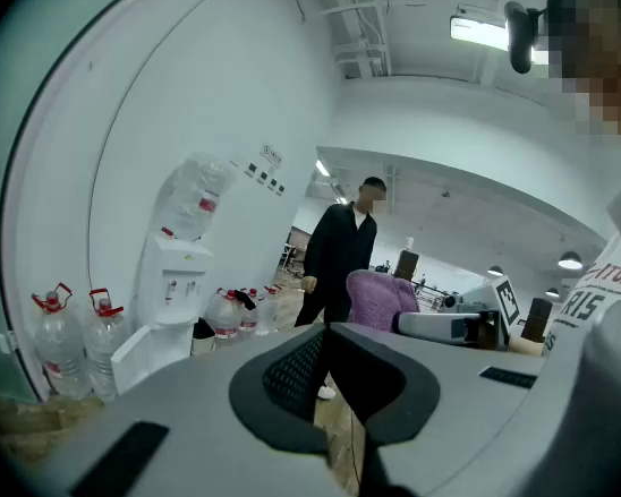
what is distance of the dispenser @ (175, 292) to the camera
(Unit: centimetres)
74
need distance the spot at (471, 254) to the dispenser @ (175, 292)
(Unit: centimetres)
557
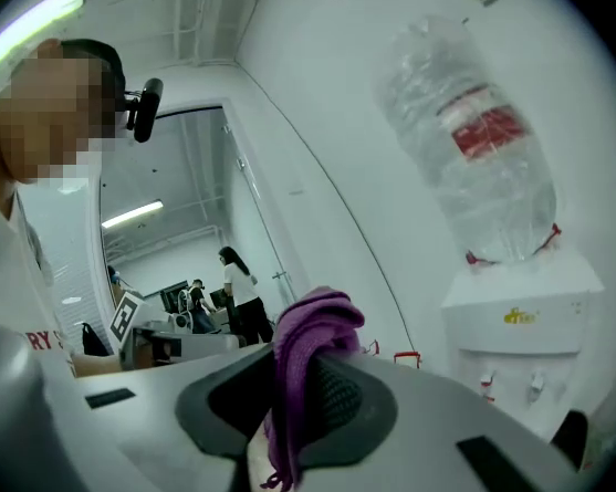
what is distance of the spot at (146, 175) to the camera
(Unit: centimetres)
224
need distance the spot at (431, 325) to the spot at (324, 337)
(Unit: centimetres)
69
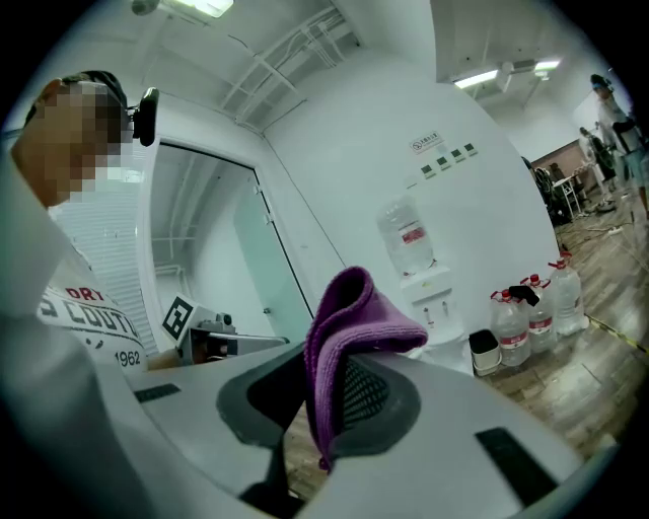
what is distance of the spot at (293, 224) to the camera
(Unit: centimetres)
137
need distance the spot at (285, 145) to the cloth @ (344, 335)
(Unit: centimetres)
196
